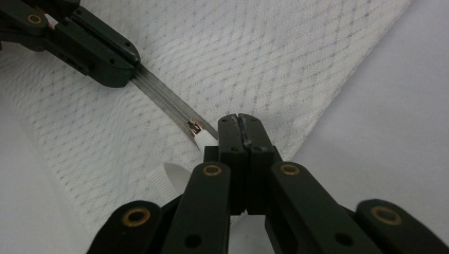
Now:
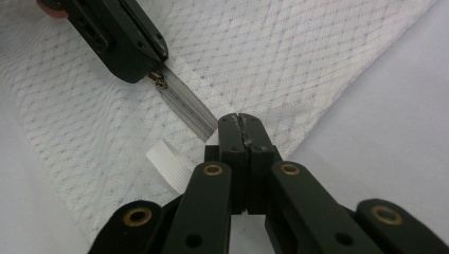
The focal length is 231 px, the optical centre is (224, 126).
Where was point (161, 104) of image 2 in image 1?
[161, 118]
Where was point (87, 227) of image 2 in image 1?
hidden
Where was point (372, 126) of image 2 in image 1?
[378, 119]
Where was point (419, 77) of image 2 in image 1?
[432, 56]
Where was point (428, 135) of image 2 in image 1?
[443, 124]
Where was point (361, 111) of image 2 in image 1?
[365, 104]
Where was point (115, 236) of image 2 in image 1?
on the gripper
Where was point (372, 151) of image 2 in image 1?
[378, 148]
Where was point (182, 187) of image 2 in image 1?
hidden
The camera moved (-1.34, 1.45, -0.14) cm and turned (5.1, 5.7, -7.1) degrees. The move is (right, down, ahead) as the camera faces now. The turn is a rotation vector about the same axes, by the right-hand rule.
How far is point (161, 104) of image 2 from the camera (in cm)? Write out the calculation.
In image 1: (161, 118)
Lens distortion: small
With the camera's turn undone = (161, 118) rotated by (-5.1, -5.7, 7.1) degrees = (136, 129)
Disparity in x = 136 - 161 = -25 px
Pixels from centre = 136 - 224 = -88 px
Depth = (focal length * move right - pixels from centre * move ahead) / disparity = (231 * (-1.34) - (-88) * (-0.14)) / (-25) = (-309.54 - 12.32) / (-25) = -321.86 / (-25) = 12.9 cm
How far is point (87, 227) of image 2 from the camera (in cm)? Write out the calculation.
In image 1: hidden, so can't triangulate
Depth by eye ~ 10.6 cm
